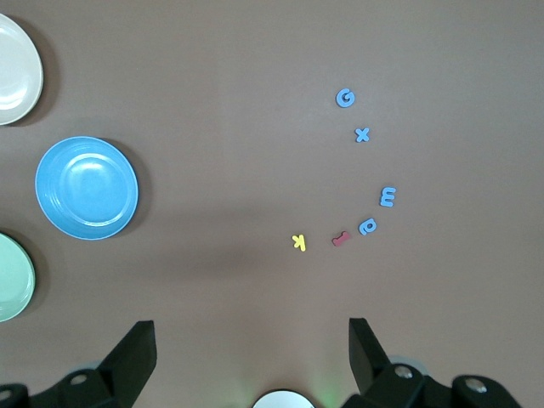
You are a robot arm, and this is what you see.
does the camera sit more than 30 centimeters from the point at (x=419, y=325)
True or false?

true

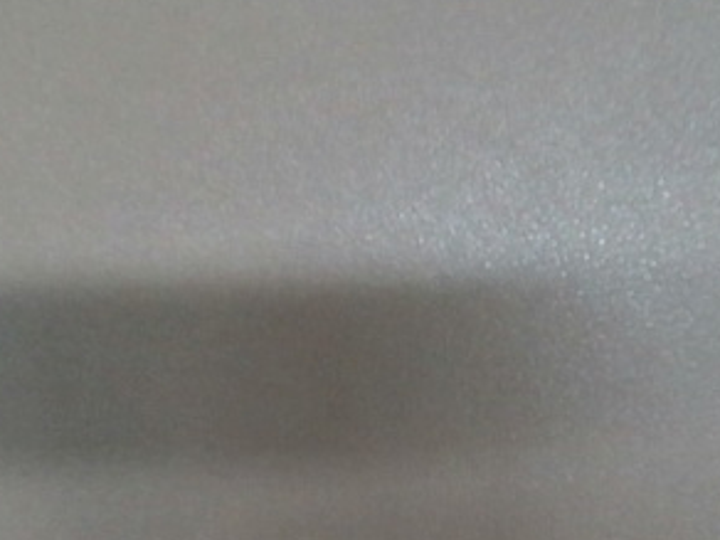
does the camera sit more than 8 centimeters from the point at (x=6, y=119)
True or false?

true

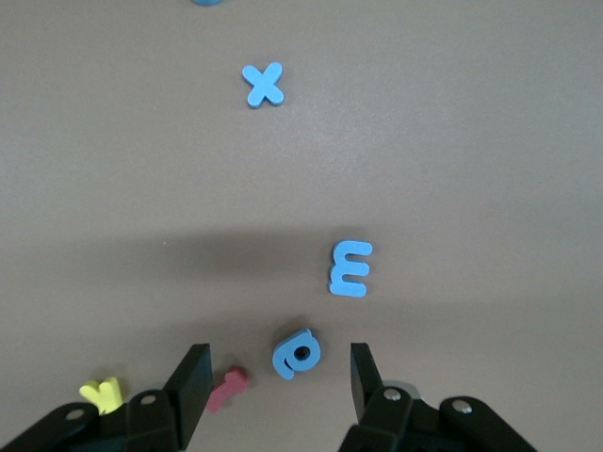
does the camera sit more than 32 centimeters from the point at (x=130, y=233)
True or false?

false

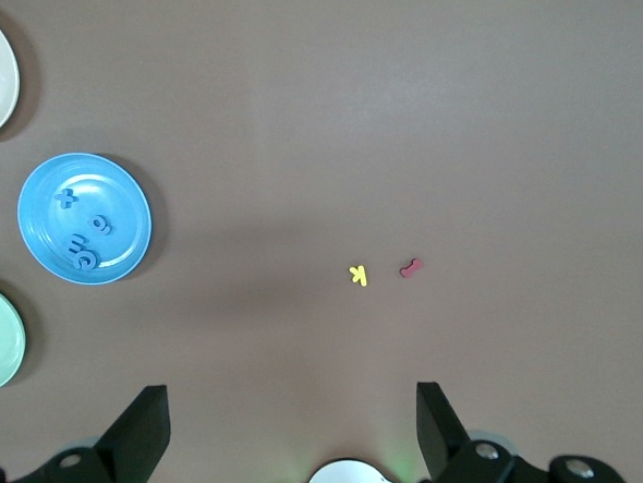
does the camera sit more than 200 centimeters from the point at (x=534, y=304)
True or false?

false

